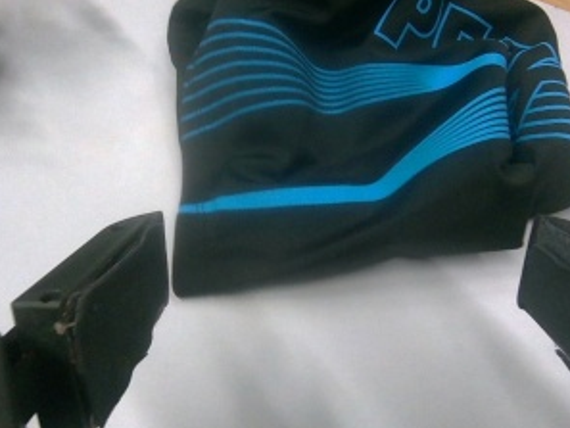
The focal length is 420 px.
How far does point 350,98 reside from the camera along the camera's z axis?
202 millimetres

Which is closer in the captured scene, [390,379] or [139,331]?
[139,331]

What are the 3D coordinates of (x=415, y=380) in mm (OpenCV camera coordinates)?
(46, 59, 146)

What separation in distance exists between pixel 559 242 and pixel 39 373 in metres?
0.092

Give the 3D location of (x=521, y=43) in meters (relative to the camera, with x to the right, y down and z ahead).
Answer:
(0.120, -0.087, 0.205)

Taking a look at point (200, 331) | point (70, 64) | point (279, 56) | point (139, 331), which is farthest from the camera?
point (70, 64)

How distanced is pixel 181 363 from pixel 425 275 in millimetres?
103

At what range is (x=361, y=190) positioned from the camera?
0.175m

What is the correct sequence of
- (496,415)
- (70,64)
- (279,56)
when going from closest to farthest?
(496,415) < (279,56) < (70,64)

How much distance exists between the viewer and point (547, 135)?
0.563 ft

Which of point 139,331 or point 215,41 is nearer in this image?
point 139,331

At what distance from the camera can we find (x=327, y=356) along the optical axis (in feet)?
0.504

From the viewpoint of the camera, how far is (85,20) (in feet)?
1.117

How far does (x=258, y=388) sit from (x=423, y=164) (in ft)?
0.344

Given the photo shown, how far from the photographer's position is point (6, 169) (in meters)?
0.224

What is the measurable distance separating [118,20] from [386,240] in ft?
0.982

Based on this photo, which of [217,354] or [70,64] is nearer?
[217,354]

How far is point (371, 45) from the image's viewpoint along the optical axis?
19.8cm

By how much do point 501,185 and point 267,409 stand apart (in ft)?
0.389

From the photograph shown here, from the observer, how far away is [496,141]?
0.157 m

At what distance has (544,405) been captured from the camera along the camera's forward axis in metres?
0.140

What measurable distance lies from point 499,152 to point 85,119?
8.85 inches

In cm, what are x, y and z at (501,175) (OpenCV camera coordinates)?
(8.3, -1.5, 15.5)
